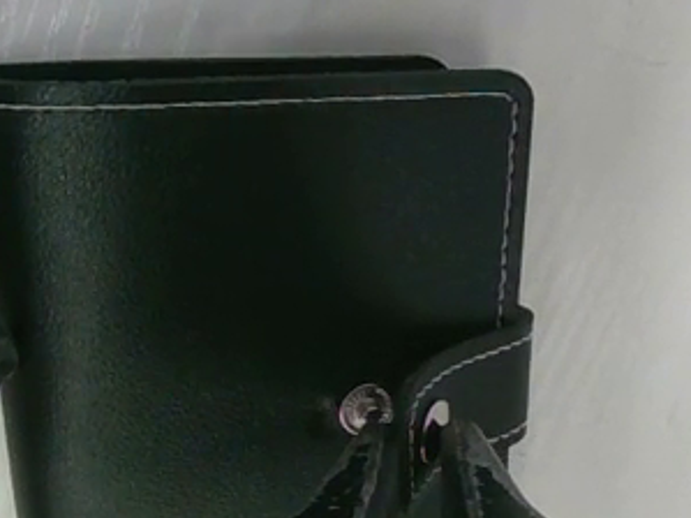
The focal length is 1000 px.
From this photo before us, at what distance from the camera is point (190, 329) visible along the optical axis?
14.4 centimetres

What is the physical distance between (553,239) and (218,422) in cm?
6.7

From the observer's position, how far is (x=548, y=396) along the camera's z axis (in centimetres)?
18.5

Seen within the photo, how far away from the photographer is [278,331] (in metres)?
0.148

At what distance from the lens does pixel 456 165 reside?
0.147 metres

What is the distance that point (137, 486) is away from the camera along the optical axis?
15.0 centimetres

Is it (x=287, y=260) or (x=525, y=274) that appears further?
(x=525, y=274)

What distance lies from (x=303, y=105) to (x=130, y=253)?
3.1 cm

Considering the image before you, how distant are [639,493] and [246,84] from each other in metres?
0.120

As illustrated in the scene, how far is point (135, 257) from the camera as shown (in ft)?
0.453

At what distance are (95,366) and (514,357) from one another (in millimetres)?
66

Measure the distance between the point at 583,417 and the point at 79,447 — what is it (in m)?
0.095

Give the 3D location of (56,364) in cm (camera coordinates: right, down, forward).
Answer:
(-4.0, 1.5, 14.1)

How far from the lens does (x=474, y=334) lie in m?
0.158

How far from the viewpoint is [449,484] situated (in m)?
0.120

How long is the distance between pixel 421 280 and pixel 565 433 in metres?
0.056

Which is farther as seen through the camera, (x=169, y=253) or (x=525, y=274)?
(x=525, y=274)

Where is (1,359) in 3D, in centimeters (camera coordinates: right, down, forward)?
(-4.5, 1.4, 13.6)

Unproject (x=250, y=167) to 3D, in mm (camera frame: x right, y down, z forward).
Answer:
(-12, -12, 138)

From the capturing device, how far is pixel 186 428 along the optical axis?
148 millimetres
